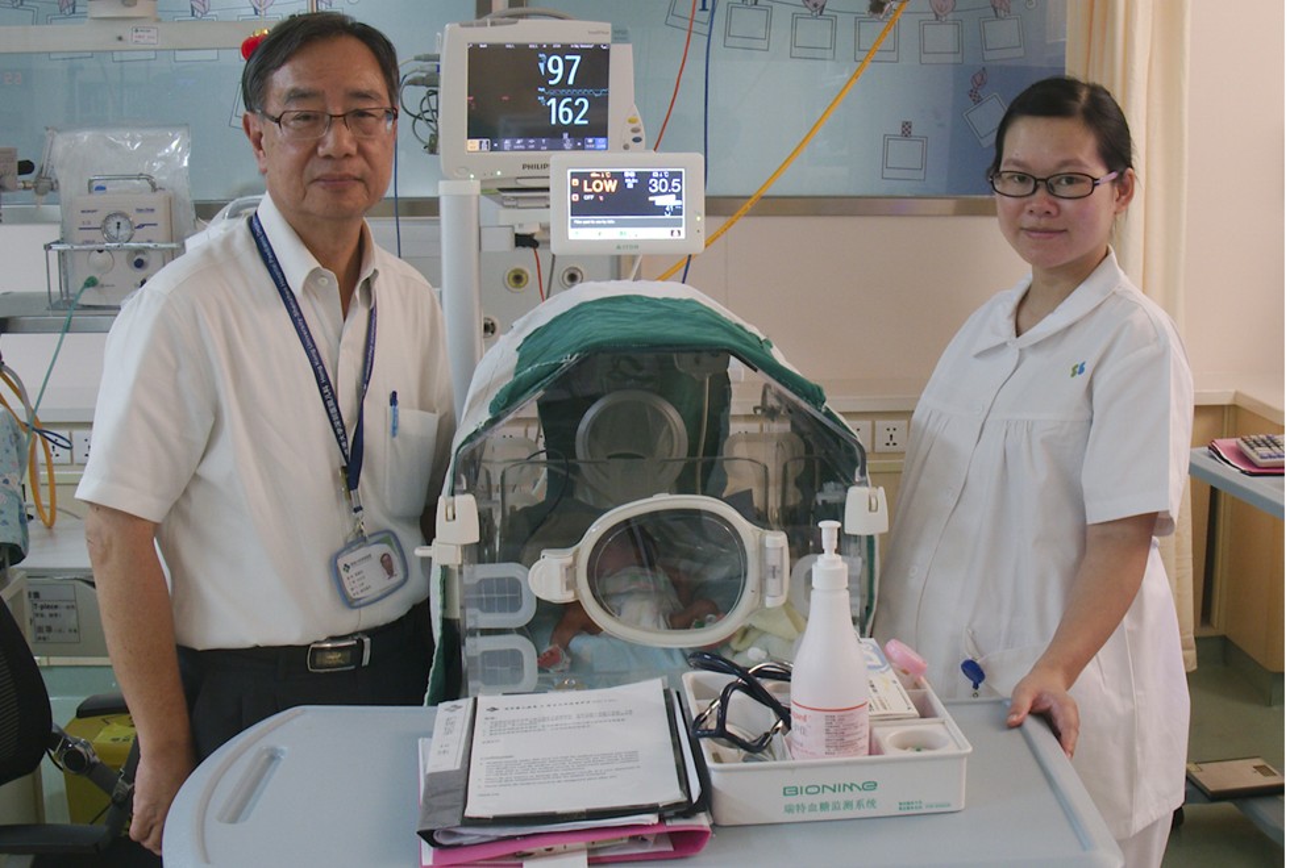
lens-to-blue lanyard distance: 2.30 meters
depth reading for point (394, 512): 2.37 meters
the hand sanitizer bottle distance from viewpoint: 1.74 meters
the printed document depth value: 1.78 meters
